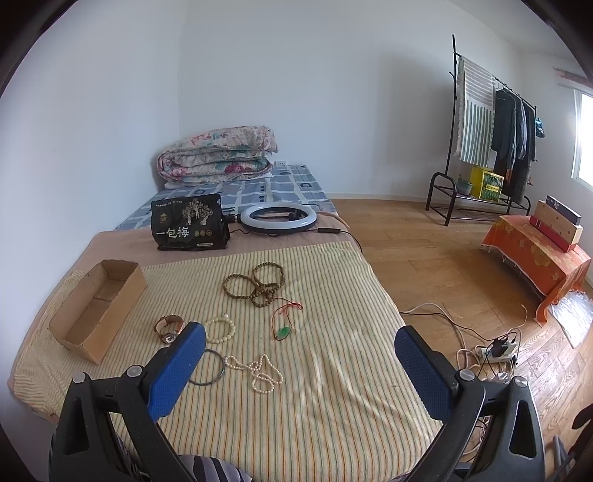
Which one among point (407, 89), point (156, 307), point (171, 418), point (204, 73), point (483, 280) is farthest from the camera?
point (407, 89)

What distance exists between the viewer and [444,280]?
99.7 cm

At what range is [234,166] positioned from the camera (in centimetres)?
124.1

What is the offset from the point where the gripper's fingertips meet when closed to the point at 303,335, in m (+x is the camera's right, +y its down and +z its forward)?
(0.009, 0.096, 0.247)

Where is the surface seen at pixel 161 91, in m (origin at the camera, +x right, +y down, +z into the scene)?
(-0.914, -1.117, 1.028)

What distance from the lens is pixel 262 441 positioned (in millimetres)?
221

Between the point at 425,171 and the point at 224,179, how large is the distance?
5.793 ft

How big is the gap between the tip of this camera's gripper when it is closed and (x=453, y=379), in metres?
0.09

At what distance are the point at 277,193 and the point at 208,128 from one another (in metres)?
1.01

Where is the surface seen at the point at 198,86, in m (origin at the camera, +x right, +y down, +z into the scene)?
(-0.753, -1.305, 1.254)

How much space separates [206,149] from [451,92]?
216.8 cm

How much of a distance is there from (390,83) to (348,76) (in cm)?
36.4

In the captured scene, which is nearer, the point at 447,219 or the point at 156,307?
the point at 156,307

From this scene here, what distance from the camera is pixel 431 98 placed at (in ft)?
4.59

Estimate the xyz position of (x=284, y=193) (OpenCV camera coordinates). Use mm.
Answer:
(-61, -309, 1069)

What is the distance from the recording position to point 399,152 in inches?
67.47

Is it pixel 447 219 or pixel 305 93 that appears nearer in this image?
pixel 305 93

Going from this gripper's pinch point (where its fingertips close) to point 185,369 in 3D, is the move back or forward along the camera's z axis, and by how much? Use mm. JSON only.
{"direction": "back", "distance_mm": 49}

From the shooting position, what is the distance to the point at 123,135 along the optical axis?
773mm

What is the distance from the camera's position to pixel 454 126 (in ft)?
4.76

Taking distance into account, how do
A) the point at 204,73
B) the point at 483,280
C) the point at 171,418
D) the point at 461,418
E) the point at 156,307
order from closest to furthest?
the point at 461,418, the point at 171,418, the point at 156,307, the point at 483,280, the point at 204,73

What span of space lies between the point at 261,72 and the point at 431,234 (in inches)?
67.65

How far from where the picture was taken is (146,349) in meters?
0.33

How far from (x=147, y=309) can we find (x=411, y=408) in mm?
521

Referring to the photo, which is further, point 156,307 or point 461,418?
point 156,307

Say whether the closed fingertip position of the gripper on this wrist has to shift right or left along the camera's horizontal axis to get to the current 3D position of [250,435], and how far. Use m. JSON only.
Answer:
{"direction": "left", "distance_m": 0.063}

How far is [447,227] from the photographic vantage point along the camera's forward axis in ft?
4.97
